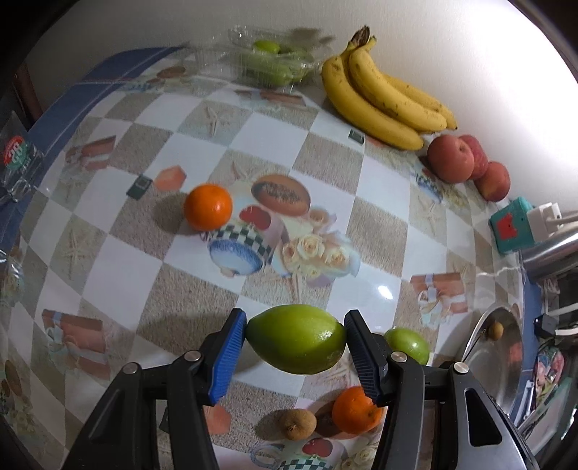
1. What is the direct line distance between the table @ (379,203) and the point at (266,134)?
The actual distance between the table @ (379,203) and the point at (266,134) is close to 5.3 inches.
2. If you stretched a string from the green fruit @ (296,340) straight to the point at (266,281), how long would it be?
As the crow flies, the green fruit @ (296,340) to the point at (266,281) is 2.8 inches.
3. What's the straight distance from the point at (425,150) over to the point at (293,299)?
The direct distance between the point at (425,150) and the point at (293,299) works out to 11.8 inches.
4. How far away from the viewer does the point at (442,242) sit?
The distance between the lens and the point at (442,242) is 8.5 inches.
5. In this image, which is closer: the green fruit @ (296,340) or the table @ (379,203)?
Looking at the green fruit @ (296,340) and the table @ (379,203), what sits nearer the lens is the green fruit.
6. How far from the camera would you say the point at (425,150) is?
Along the camera's viewing axis, the point at (425,150) is 10.6 inches out.
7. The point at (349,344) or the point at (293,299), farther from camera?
Out of the point at (349,344) and the point at (293,299), the one further from the camera is the point at (293,299).
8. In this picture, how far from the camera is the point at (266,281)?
The depth of the point at (266,281) is 6.4 inches.
